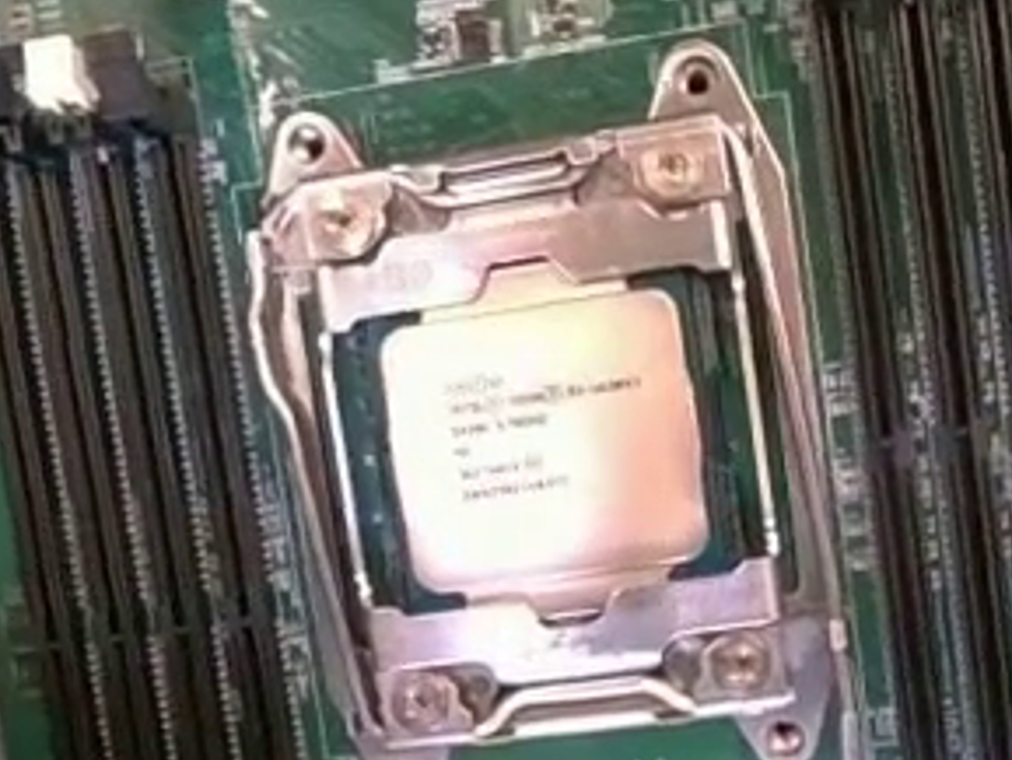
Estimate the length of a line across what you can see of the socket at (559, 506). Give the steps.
True size ≈ 8.3 cm
Endpoints: (500, 149), (597, 729)
Size in pixels = sqrt((597 - 500)^2 + (729 - 149)^2) = 588 px
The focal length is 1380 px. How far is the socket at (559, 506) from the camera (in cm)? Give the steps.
Depth = focal length * true size / size in pixels = 1380 * 8.3 / 588 = 19.5 cm
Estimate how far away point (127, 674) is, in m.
0.208
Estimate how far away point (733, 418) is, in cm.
19.1
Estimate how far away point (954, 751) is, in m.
0.194
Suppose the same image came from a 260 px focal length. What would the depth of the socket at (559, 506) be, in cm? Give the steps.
Depth = focal length * true size / size in pixels = 260 * 8.3 / 588 = 3.7 cm
